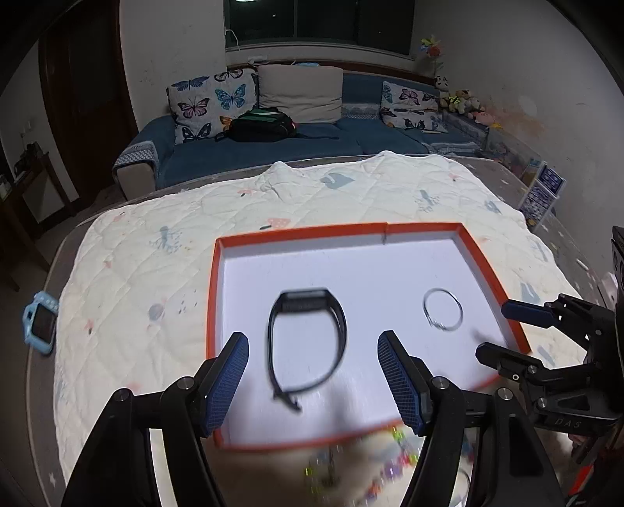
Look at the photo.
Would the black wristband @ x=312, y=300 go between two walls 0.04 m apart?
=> no
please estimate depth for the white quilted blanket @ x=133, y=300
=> 0.215 m
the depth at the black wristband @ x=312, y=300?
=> 0.203 m
